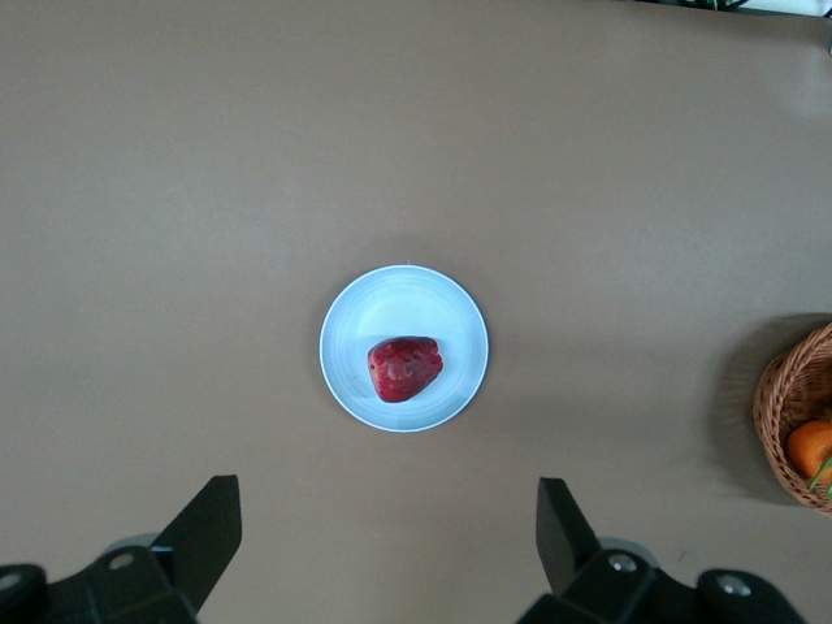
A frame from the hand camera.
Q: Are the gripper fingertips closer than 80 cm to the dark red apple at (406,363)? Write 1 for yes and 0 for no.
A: 1
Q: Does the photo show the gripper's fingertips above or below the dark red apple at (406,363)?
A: below
